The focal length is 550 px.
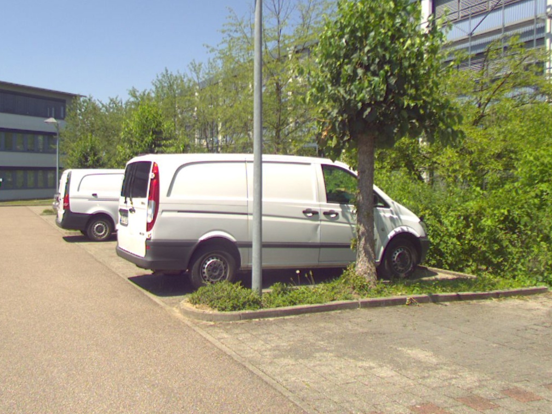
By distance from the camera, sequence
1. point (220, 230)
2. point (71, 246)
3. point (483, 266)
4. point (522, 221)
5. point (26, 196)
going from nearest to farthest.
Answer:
point (220, 230) → point (522, 221) → point (483, 266) → point (71, 246) → point (26, 196)

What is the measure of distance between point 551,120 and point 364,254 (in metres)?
4.34

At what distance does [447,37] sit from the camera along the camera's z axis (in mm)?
6958

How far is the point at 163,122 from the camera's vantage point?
55.1ft

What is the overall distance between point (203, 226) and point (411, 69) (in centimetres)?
315

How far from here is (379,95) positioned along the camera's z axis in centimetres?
660

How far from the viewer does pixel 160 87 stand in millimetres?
37382

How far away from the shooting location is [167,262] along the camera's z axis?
7.01 m

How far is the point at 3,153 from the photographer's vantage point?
43.2m

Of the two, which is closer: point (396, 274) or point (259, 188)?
point (259, 188)

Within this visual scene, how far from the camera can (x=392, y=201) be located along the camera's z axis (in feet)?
29.2

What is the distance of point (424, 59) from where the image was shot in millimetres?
6712

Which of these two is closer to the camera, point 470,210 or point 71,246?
point 470,210

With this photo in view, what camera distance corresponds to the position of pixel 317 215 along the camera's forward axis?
8.06 m

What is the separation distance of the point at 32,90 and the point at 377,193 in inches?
1809

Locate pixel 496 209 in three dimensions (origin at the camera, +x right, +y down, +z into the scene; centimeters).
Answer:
(335, 1, 925)

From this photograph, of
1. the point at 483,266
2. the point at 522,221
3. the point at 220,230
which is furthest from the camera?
the point at 483,266

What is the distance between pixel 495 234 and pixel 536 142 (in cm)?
239

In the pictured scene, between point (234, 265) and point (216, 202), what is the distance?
0.87m

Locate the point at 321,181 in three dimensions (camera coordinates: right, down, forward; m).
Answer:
(0.63, -0.37, 8.22)

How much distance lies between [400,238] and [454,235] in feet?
4.37

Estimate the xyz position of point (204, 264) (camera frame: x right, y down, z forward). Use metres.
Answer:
(-0.97, 0.74, 7.27)
